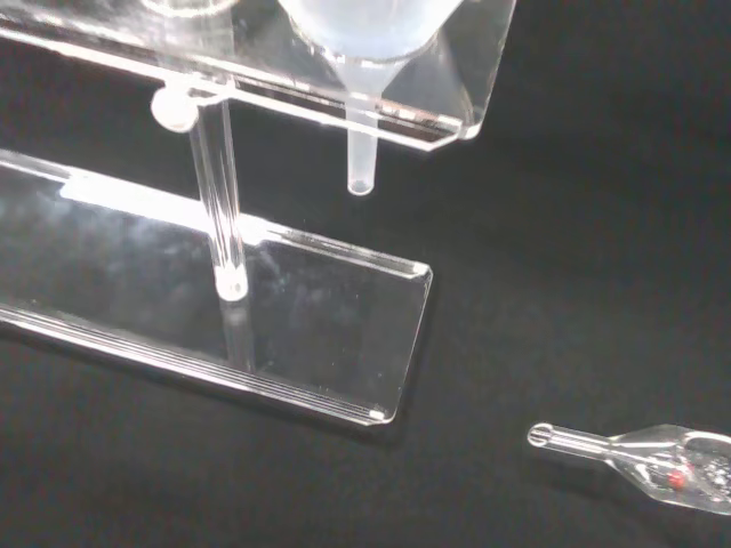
Question: From where this photo was taken, how far away is the funnel @ (377, 34) (millimeters)?
Answer: roughly 187 millimetres

Question: Please report the distance between the lens and the spot at pixel (639, 194). Answer in millimeters.
Answer: roughly 434 millimetres

Question: 1100 millimetres: is the spot at pixel (568, 63) farther than that from the camera? Answer yes or no.
Answer: no

Question: what depth is the spot at pixel (625, 308) at
Answer in millimeters.
Answer: roughly 387 millimetres

Question: Is the camera more than 200 millimetres away from the spot at pixel (121, 448)? Answer yes or no.
Answer: yes

Question: Please tell me the depth of the spot at pixel (147, 227) as seen from the camera. Answer in millimeters.
Answer: roughly 388 millimetres

